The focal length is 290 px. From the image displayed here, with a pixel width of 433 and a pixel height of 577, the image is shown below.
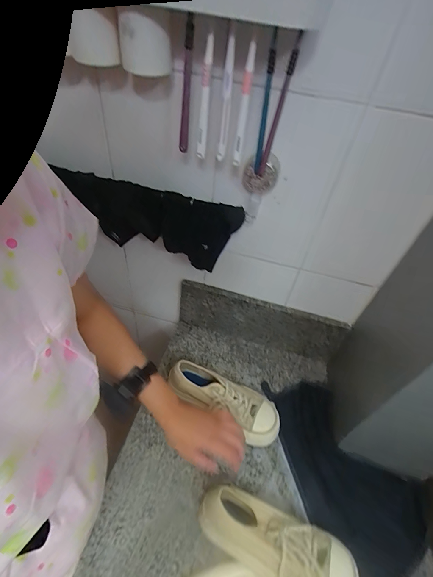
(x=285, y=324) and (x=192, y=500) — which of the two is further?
(x=285, y=324)

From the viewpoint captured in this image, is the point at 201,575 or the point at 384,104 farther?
the point at 201,575

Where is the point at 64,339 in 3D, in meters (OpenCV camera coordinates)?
(-0.147, 0.049, 0.285)

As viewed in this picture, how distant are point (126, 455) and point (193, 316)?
0.338 metres

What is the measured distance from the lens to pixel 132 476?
0.540 m

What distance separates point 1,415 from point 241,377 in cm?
53.8

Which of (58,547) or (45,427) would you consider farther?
(58,547)

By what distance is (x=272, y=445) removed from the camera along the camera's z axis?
60.2 centimetres

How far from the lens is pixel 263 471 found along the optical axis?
576 mm

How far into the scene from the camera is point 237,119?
15.33 inches

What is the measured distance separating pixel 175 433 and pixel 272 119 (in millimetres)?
467

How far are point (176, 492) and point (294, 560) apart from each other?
0.710 feet

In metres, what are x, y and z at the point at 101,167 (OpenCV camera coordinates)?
(-0.210, -0.221, 0.535)

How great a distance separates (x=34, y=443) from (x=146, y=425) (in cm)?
37.1

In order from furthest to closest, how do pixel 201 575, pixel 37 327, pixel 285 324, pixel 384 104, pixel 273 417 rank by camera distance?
pixel 285 324 > pixel 273 417 > pixel 201 575 > pixel 384 104 > pixel 37 327

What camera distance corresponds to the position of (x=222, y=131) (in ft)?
1.327

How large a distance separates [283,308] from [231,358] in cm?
18.2

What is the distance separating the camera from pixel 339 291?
62.1 cm

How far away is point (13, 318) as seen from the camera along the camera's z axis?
0.234 meters

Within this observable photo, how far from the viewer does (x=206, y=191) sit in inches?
21.17

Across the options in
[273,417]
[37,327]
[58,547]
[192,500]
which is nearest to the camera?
[37,327]

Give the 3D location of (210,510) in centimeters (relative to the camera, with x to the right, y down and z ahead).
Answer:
(-1.0, 36.0, 47.5)

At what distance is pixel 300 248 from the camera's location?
0.661 m
